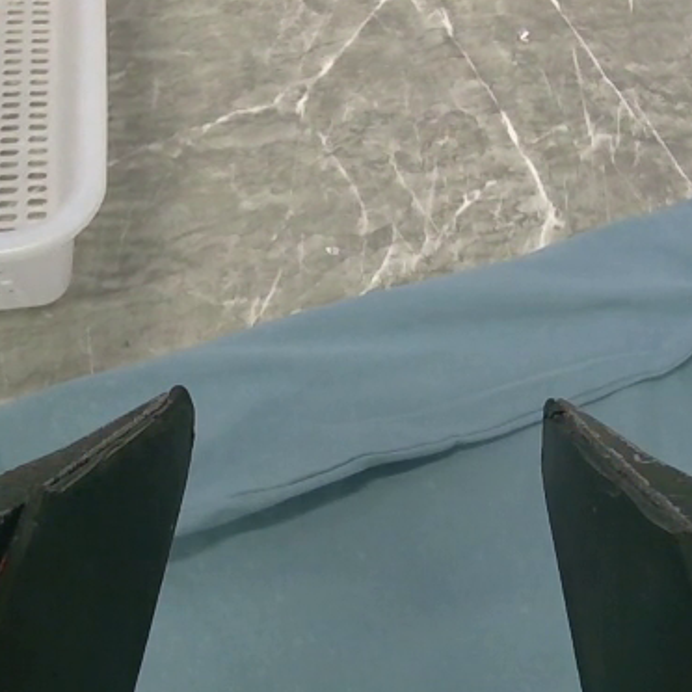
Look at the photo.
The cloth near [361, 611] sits 220 mm from the gripper's fingertips.
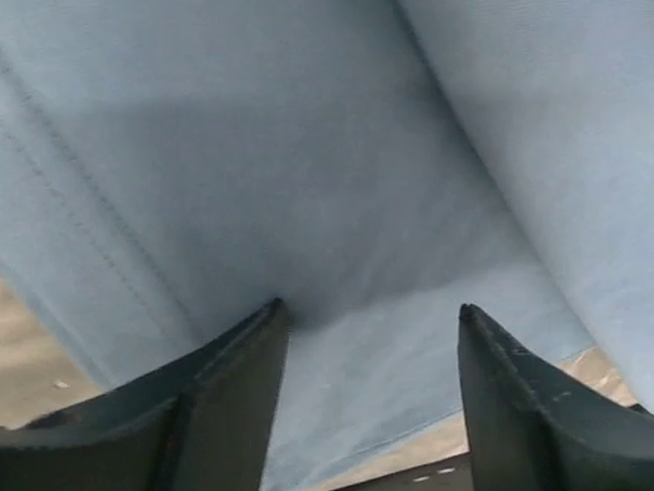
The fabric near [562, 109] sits 68 mm from the gripper's fingertips.
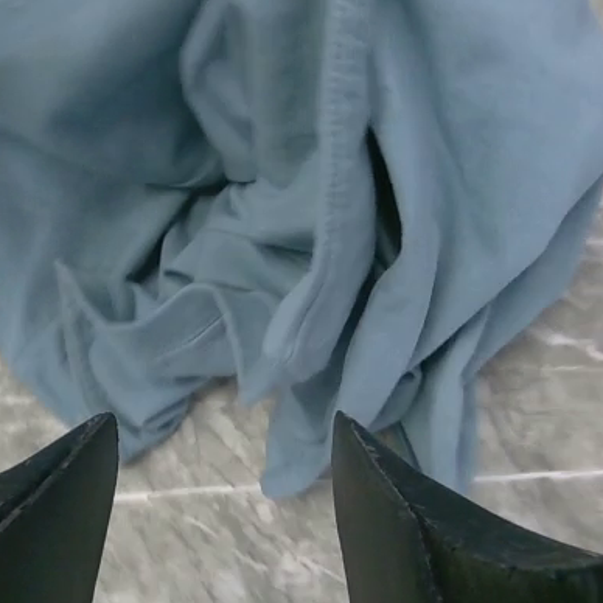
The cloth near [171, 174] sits 158 mm from the gripper's fingertips.
